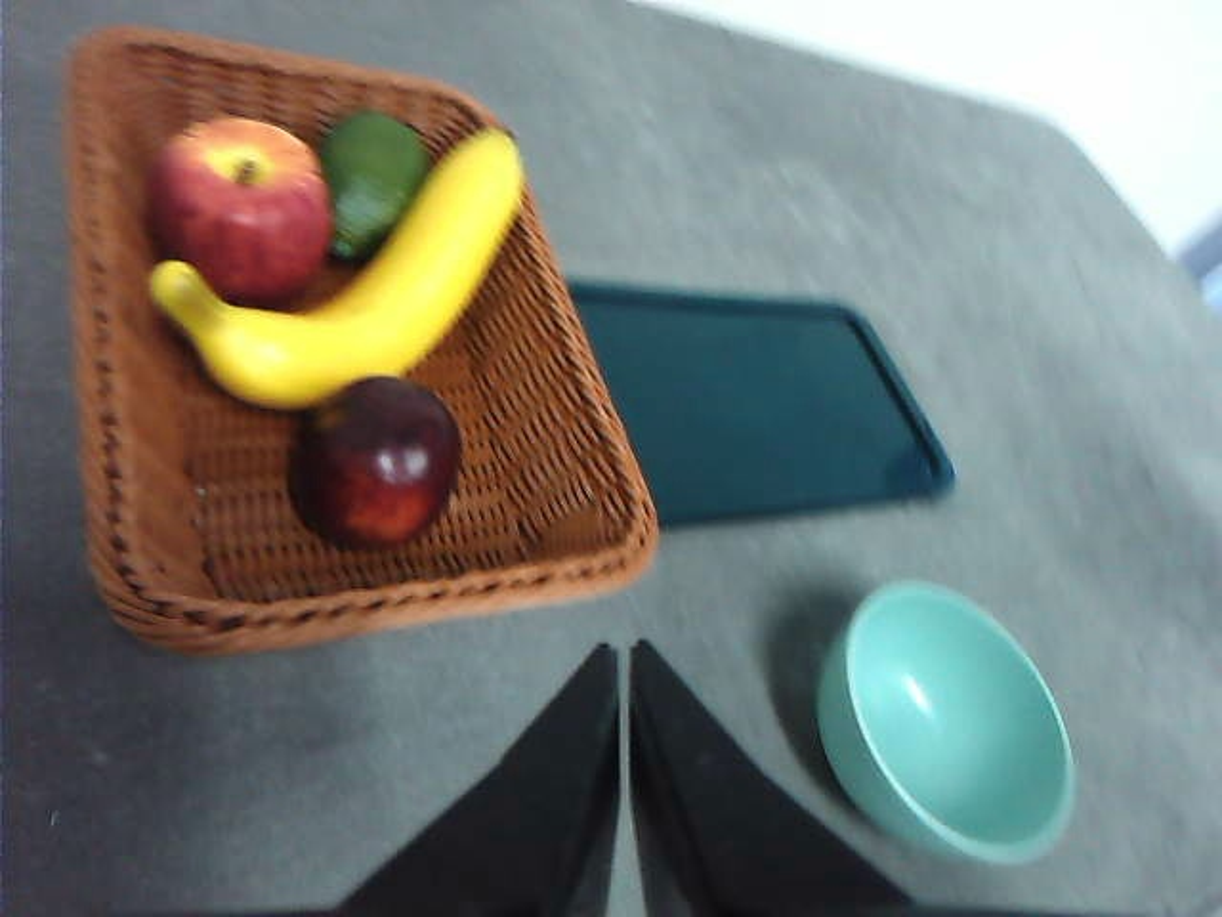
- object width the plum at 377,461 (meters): 0.060
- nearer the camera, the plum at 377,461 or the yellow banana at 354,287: plum
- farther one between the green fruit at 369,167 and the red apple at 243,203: green fruit
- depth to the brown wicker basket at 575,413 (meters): 0.378
